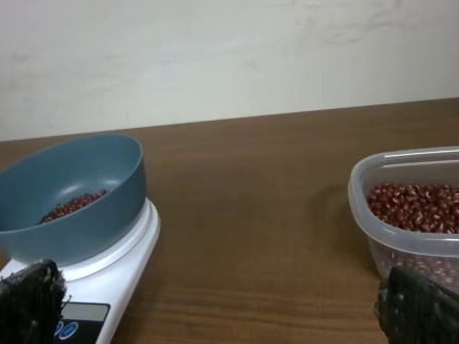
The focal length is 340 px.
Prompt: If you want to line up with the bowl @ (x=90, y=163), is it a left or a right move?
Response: left

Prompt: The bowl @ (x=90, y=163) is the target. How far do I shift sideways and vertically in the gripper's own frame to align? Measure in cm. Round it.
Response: 16 left, 11 down

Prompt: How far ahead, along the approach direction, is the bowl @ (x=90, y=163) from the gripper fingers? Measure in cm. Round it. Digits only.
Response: 29

